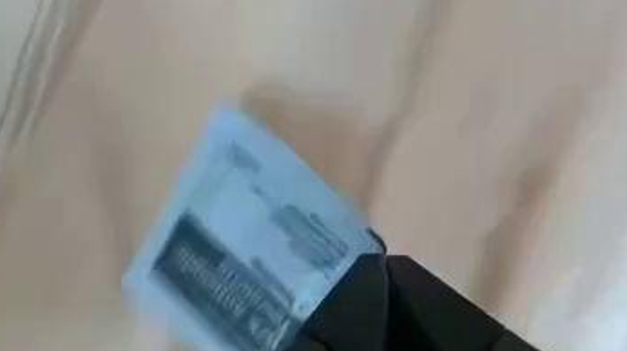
Which object lies further away from the lens, the spot at pixel (388, 308) or the packet located at (252, 265)? Answer: packet located at (252, 265)
I need to know which of the spot at pixel (198, 67) and the spot at pixel (423, 277) is farther from the camera. Answer: spot at pixel (198, 67)
Quick check: how far is the spot at pixel (423, 277) from the packet located at (252, 265), in mm? Answer: 62
How far back from the lens is the spot at pixel (212, 56), in mm? Answer: 140
Give me the range from the camera to the spot at pixel (113, 328). [mm] Answer: 143
Is the spot at pixel (267, 131) less than 200 mm away from where the picture was taken? Answer: yes
